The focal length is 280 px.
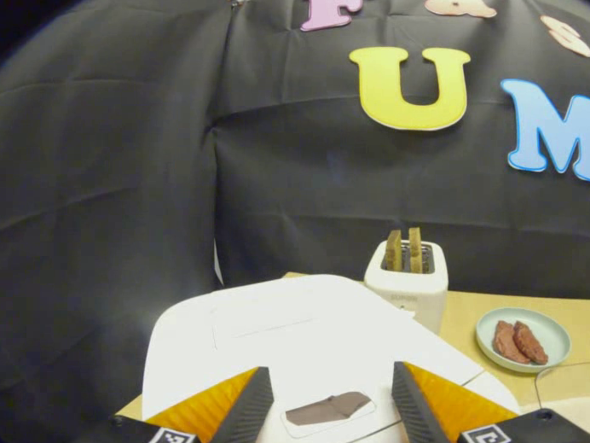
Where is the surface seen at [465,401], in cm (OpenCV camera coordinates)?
(7.3, 8.8, 7.6)

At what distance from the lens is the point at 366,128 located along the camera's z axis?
0.71 meters

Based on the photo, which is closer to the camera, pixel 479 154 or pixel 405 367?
pixel 405 367

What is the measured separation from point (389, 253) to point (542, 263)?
1.562 feet

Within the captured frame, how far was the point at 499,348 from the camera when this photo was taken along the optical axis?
34.0cm

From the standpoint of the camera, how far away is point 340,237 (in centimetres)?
79.7

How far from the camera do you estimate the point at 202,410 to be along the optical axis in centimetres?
8.6

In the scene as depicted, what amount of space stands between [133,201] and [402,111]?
83.3 cm

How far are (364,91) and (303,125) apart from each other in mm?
219

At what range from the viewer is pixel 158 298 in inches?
32.62

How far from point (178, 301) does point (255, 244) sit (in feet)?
1.25

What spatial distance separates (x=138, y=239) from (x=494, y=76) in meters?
1.18

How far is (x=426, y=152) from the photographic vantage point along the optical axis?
0.64 meters

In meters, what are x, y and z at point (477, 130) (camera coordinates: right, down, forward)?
(0.457, -0.288, 0.554)

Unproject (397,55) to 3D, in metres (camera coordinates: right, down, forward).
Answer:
(0.273, -0.566, 0.619)

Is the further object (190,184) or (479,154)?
(190,184)

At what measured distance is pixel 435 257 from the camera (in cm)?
45.5

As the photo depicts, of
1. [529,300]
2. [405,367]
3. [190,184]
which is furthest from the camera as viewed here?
[190,184]

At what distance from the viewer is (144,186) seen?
77.2 centimetres

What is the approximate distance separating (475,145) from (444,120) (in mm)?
109

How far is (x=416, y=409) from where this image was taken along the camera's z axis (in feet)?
0.27

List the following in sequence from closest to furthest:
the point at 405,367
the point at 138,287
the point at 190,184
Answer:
1. the point at 405,367
2. the point at 138,287
3. the point at 190,184

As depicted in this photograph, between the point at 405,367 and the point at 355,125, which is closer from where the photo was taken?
the point at 405,367
